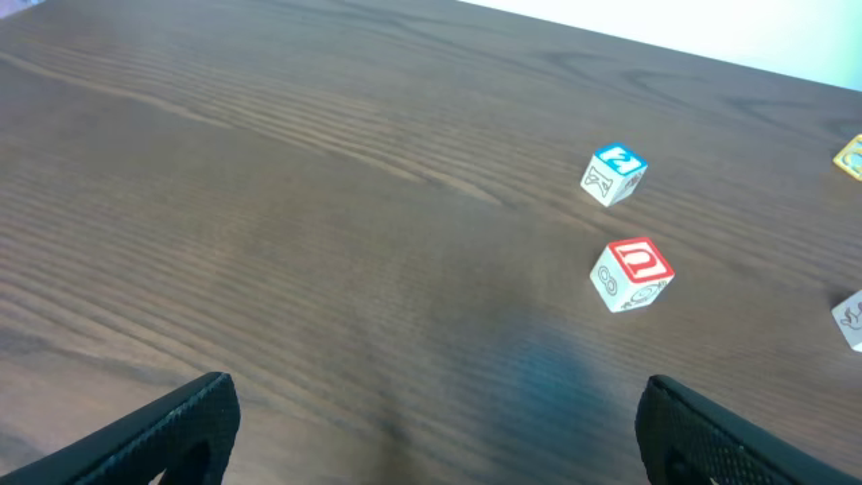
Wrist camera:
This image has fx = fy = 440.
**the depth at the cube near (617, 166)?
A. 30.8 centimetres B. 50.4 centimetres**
A

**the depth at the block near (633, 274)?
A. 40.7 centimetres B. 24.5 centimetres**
B

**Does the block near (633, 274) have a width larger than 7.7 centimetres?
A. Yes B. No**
B

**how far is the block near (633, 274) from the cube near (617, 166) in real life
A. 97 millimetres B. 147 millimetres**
A

